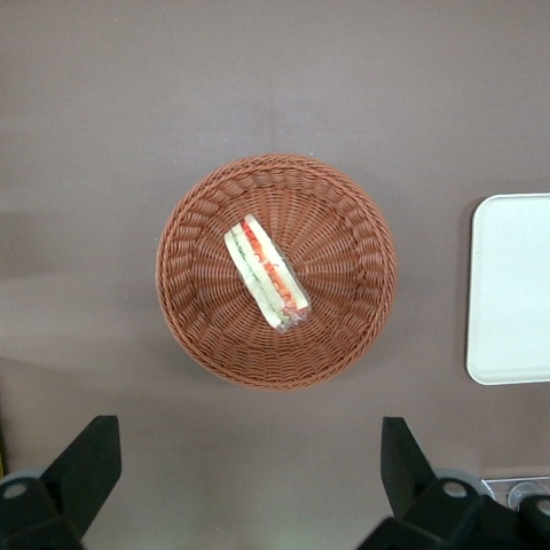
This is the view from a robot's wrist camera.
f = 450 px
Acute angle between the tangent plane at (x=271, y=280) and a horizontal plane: 42 deg
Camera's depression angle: 80 deg
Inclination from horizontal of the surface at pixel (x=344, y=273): 1 deg
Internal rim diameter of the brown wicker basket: 27 centimeters
